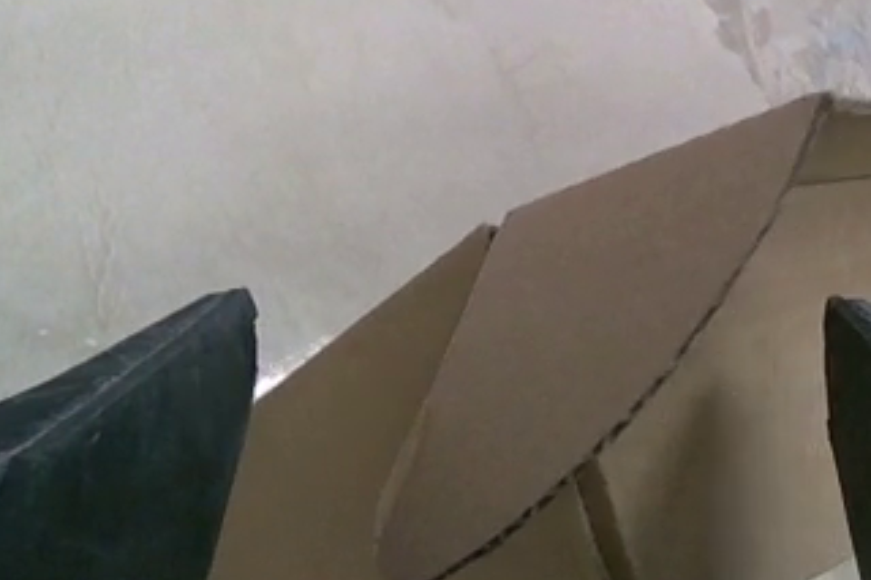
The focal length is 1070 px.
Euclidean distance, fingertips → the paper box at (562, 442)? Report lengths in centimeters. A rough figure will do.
4
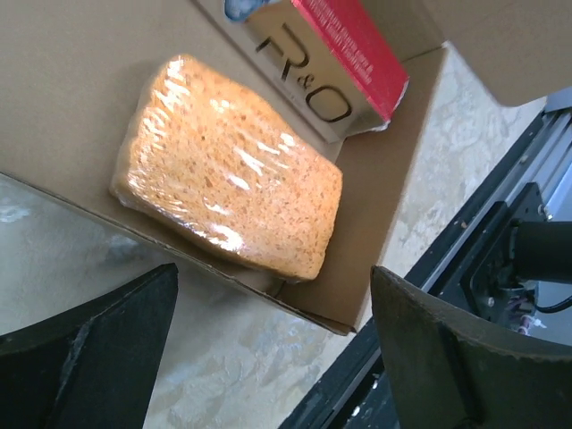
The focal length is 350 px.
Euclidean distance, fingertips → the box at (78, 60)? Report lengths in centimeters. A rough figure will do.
12
